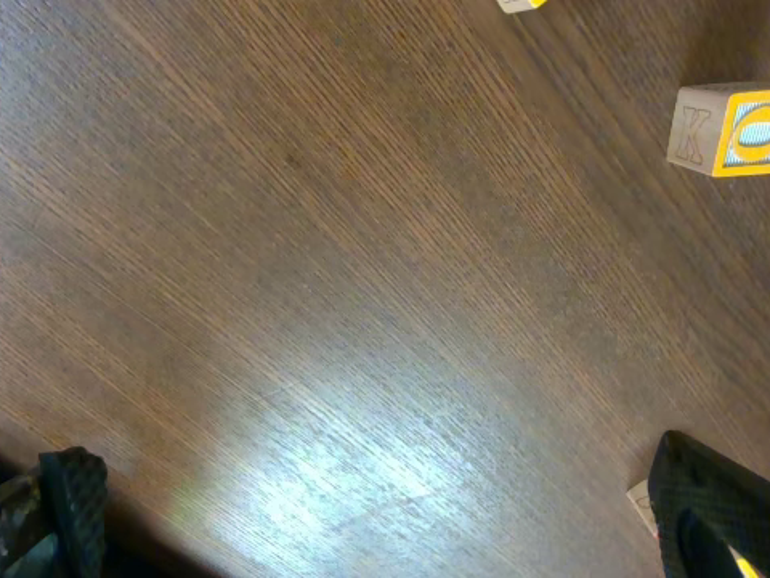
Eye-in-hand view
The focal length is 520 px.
How far do I need to slide sideways to line up with the block located at (737, 126), in centimeters? -> Right 13.6 cm.
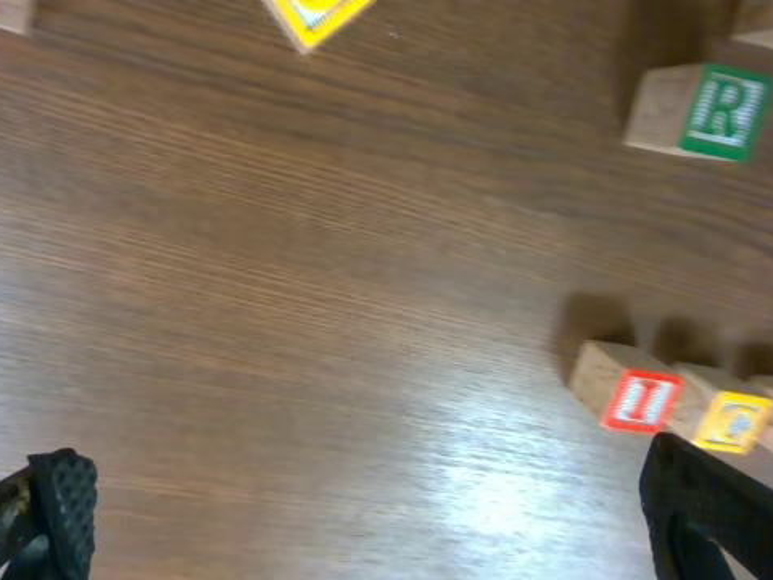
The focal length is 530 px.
How far do I need to slide sideways to line up with the block located at (702, 102), in centimeters? -> Right 12.6 cm.
